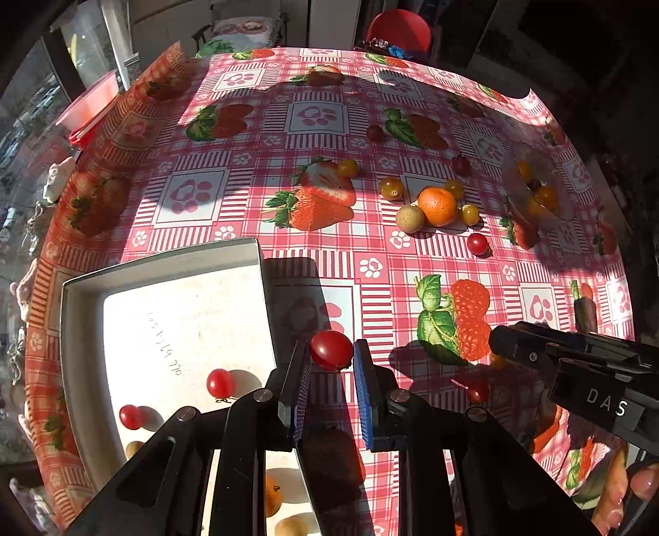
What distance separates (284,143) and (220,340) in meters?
0.212

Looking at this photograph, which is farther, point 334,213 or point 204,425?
point 334,213

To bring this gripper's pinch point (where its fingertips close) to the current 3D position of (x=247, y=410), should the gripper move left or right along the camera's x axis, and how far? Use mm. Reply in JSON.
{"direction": "left", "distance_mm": 25}

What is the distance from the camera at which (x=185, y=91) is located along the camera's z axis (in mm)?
276

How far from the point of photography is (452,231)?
0.767 feet

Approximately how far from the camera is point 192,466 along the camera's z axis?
46 mm

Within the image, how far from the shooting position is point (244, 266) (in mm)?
198

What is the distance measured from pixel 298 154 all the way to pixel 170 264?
0.550ft

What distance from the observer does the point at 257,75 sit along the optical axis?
0.965ft

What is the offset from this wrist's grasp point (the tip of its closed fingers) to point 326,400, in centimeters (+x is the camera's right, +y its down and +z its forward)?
(-0.4, 5.6, 4.7)

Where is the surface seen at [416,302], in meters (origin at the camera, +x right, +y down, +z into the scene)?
(0.072, 0.018, 0.208)

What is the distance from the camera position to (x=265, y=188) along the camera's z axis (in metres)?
0.228

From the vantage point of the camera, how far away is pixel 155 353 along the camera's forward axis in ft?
0.547

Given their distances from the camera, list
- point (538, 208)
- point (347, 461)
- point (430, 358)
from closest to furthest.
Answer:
point (347, 461)
point (430, 358)
point (538, 208)

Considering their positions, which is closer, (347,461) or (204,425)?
(204,425)

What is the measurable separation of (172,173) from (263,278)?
0.185 meters

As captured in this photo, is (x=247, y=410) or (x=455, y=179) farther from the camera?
(x=455, y=179)

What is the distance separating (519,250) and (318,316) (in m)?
0.242

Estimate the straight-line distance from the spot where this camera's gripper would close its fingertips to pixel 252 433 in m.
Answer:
0.077

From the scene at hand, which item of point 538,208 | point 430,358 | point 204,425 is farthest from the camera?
point 538,208

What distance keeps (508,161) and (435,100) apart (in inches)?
6.75

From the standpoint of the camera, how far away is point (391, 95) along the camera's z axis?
0.300 m

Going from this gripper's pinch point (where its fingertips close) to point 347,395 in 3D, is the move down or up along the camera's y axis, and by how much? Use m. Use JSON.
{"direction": "down", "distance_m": 0.052}

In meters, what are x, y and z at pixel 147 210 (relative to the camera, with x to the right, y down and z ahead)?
(-0.195, -0.075, 0.209)

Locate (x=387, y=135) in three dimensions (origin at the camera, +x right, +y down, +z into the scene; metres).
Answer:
(0.067, -0.176, 0.267)

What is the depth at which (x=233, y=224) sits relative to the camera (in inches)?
8.36

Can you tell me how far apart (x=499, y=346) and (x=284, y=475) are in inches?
7.07
